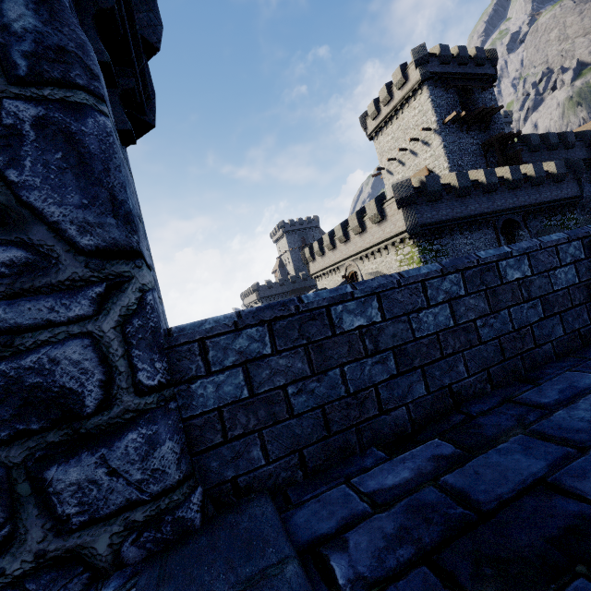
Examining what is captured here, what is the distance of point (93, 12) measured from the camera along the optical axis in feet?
9.15

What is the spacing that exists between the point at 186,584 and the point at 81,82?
2.25 meters

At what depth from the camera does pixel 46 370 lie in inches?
49.7

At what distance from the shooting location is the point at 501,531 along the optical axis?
42.8 inches

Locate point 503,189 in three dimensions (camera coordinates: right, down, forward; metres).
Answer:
(17.44, -8.86, 24.75)

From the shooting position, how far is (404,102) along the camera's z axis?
32938 millimetres

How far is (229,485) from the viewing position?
5.07 ft

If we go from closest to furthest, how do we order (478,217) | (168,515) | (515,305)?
1. (168,515)
2. (515,305)
3. (478,217)

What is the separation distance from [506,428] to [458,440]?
28 centimetres

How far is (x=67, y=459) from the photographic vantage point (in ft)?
4.11

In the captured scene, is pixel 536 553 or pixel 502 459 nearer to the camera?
pixel 536 553

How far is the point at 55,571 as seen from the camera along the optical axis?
3.96ft

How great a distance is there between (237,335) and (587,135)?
1954 inches

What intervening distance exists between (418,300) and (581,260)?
73.5 inches

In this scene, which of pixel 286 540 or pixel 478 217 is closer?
pixel 286 540

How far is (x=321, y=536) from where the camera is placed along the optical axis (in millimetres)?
1263

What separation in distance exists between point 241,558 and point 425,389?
1425 millimetres

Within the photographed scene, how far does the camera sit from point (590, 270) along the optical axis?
2699 mm

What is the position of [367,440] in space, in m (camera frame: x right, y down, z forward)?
(0.45, 0.89, 1.82)

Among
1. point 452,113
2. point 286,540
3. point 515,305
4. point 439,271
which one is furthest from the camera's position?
point 452,113

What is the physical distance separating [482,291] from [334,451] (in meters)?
1.61

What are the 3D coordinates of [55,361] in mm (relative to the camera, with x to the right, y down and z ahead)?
(-1035, 285, 1276)

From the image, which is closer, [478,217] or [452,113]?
[478,217]
